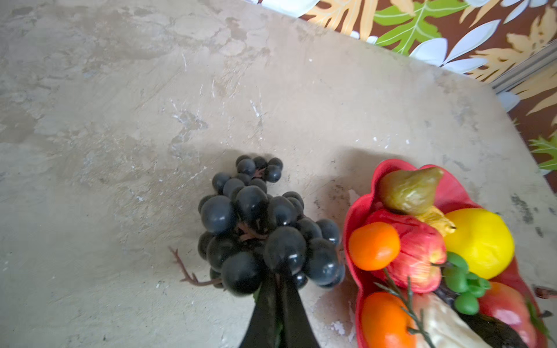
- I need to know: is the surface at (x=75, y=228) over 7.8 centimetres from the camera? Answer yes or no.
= yes
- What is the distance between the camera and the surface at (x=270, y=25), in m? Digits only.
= 0.335
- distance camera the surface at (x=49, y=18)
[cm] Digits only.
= 21.7
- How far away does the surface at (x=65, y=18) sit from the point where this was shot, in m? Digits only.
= 0.223
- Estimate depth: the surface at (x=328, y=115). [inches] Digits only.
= 11.8
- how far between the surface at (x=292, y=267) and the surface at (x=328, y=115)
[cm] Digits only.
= 25.9
